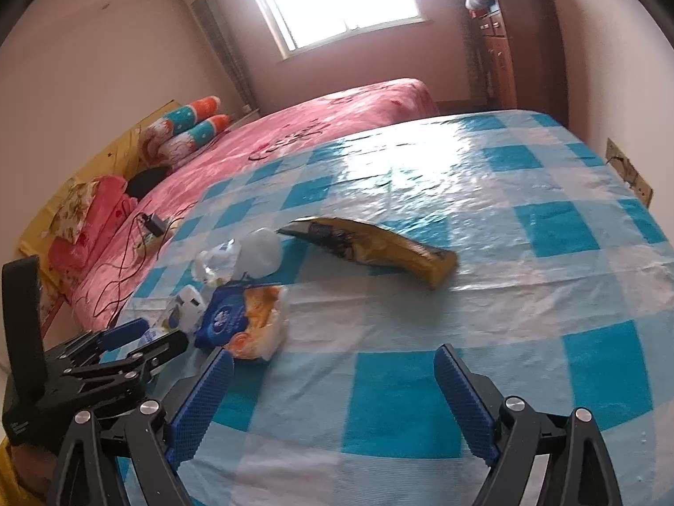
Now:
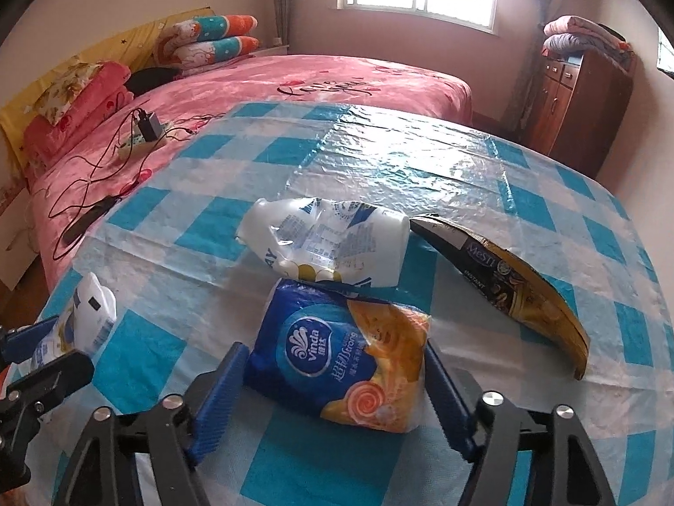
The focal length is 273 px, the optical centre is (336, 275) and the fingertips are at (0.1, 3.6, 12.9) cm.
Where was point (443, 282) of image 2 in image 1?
[310, 259]
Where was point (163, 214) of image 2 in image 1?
[163, 281]
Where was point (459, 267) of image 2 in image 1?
[319, 245]
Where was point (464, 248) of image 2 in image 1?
[310, 231]
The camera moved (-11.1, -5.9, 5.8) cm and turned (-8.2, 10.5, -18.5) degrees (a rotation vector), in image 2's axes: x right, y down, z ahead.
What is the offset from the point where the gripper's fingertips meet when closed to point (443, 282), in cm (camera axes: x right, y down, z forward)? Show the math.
Same point in image 1: (310, 259)
Lens distortion: small
With the camera's turn undone = (310, 259) rotated by (8.2, -10.5, 18.5) degrees = (271, 202)
Shift in x = 271 - 443 = -172 px
Pixels from centre = 271 - 336 = -65 px
Depth = (focal length * move right - pixels from centre * move ahead) / shift = (273 * (-11.1) - (-65) * 5.8) / (-172) = (-3030.3 - (-377)) / (-172) = -2653.3 / (-172) = 15.4 cm
Right of the camera ≈ 6.4 cm
Down from the camera ≈ 0.4 cm
Offset = (right, down, depth) - fingertips = (6.4, 0.4, 15.4) - (0.1, 3.6, 12.9) = (6.3, -3.2, 2.5) cm
Between the fingers? no
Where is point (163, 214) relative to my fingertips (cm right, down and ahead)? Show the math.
Same point in image 1: (163, 281)
Lens distortion: too large to triangulate
Estimated depth ≈ 18.6 cm
Right of the camera ≈ -14.2 cm
Down from the camera ≈ -5.0 cm
Offset = (right, down, depth) - fingertips = (-14.2, -5.0, 18.6) - (0.1, 3.6, 12.9) = (-14.3, -8.6, 5.7) cm
Between the fingers? no
